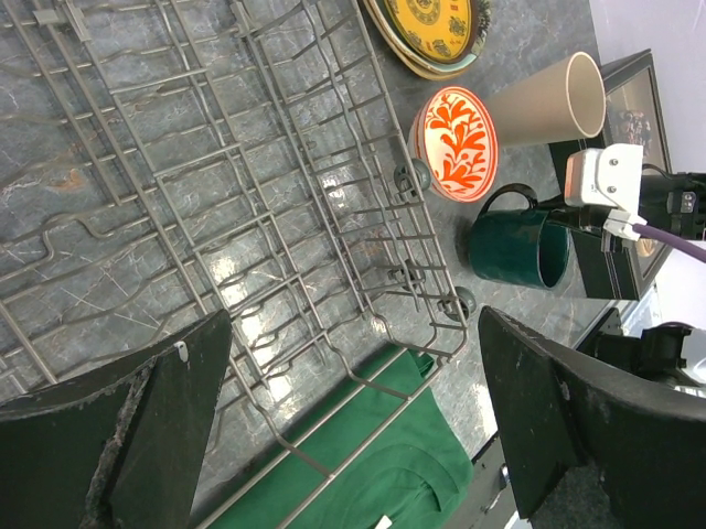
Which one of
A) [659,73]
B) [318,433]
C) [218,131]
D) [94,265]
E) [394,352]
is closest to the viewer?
[94,265]

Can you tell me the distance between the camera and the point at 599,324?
0.737 metres

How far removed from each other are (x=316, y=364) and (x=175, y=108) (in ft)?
0.783

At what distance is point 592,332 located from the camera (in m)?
0.722

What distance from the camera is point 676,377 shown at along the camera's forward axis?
1.955 ft

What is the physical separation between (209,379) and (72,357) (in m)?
0.207

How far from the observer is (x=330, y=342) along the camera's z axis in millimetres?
398

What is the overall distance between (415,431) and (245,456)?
0.573ft

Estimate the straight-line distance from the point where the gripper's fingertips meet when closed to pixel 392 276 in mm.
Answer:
297

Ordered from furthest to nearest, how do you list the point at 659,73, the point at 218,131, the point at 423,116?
the point at 659,73 → the point at 423,116 → the point at 218,131

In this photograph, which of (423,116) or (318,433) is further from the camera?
(423,116)

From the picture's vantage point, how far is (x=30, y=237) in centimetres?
26.2

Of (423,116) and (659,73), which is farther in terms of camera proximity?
(659,73)

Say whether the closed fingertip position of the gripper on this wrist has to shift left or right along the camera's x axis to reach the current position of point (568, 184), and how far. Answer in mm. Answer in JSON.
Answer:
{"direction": "right", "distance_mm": 164}

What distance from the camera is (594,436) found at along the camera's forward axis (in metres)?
0.077

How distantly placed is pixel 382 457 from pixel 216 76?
362 mm

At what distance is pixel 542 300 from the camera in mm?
630

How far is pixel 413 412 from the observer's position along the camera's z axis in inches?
17.12

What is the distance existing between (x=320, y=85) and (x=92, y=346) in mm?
265

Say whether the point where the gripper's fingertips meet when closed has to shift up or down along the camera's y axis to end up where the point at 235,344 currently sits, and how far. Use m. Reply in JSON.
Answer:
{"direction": "down", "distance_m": 0.044}

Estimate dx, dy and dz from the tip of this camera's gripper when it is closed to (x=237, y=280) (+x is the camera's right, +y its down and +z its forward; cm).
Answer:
(-9.5, -0.7, 19.6)

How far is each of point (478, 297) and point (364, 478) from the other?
25.7 cm

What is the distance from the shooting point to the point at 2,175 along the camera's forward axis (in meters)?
0.256

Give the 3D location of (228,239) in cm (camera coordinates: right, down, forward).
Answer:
(-10.3, -2.1, 34.3)

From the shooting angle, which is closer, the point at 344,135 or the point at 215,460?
the point at 215,460

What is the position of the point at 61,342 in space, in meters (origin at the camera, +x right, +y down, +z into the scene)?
(-0.191, 0.049, 0.274)

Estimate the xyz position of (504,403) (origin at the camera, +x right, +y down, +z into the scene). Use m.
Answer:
(0.041, 0.039, 0.123)
